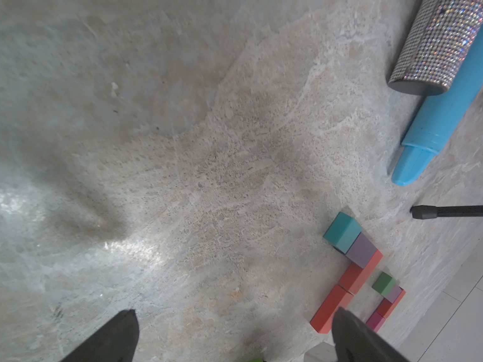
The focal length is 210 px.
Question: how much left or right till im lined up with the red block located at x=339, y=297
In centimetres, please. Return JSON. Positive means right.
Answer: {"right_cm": 12.7}

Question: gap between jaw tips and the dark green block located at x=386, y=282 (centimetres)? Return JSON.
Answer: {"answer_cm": 33.0}

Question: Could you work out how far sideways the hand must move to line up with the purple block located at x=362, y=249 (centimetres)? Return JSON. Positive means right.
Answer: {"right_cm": 13.9}

